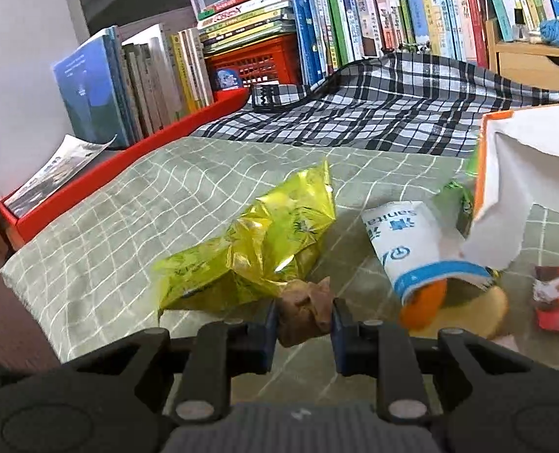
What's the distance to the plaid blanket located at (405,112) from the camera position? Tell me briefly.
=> It's 47.1 cm away.
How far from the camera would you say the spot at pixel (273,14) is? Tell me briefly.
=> About 61.5 cm from the camera.
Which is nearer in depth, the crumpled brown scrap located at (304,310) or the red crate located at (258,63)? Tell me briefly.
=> Looks like the crumpled brown scrap.
